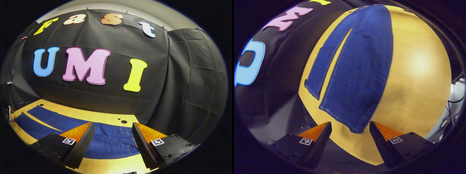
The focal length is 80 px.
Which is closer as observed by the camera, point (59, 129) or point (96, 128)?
point (59, 129)

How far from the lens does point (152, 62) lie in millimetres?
591

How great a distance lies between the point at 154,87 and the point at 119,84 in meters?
0.360

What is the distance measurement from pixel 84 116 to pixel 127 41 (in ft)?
2.531

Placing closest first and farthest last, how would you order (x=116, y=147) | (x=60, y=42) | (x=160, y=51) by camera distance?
(x=116, y=147)
(x=60, y=42)
(x=160, y=51)

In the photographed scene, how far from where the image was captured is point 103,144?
29.0 centimetres

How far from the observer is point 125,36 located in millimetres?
493

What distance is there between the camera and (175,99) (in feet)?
1.873

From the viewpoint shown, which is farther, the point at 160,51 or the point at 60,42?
the point at 160,51

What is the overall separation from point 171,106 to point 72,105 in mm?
941

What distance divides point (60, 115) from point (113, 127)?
1.375 feet

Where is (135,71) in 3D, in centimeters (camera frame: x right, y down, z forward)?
(14.9, -13.2, 57.3)

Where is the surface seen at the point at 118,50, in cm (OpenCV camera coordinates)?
(2.3, -30.4, 51.2)

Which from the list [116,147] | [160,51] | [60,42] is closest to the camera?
[116,147]

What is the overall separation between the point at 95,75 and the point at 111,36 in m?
0.366

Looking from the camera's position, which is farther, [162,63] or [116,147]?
[162,63]

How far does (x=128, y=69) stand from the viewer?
56.4cm

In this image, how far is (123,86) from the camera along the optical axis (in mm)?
590

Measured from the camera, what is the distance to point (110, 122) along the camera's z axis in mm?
550

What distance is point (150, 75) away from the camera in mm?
620

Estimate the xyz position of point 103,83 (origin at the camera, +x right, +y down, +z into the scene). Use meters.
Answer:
(-0.091, -0.031, 0.549)

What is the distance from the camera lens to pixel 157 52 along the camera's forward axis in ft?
1.891

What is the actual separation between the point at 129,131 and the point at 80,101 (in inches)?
18.64
